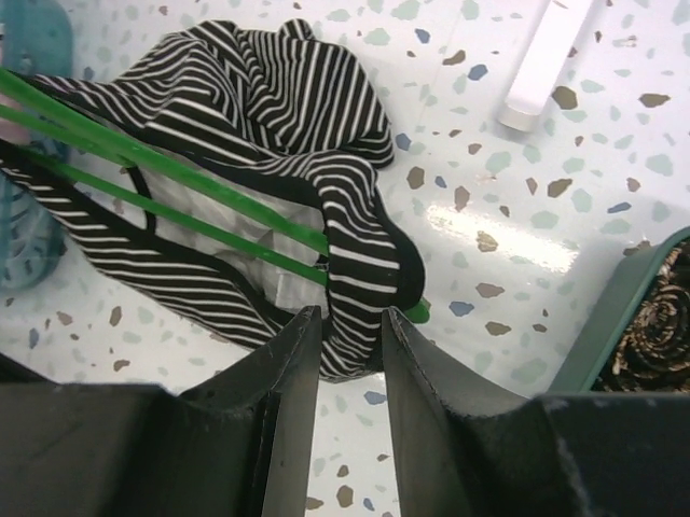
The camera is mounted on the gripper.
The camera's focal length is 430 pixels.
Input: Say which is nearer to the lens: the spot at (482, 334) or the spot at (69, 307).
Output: The spot at (482, 334)
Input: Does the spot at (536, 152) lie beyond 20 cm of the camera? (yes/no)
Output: Yes
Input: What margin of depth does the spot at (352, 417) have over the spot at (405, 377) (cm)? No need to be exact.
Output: 27 cm
